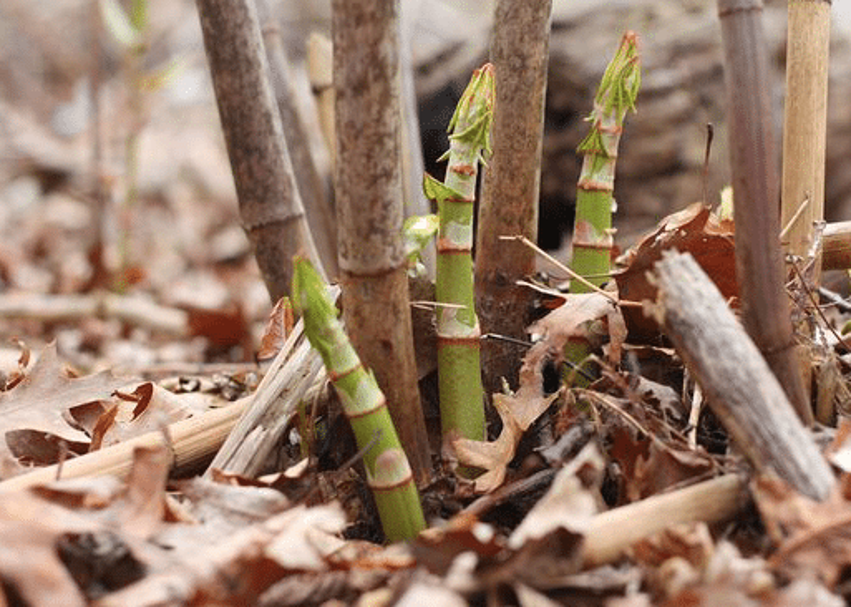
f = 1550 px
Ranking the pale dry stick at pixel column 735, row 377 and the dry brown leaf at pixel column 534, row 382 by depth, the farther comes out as the dry brown leaf.
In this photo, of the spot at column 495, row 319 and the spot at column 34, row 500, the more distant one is the spot at column 495, row 319.
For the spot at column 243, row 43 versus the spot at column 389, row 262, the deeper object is the spot at column 243, row 43.
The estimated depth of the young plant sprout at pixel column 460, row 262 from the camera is 0.699 m.
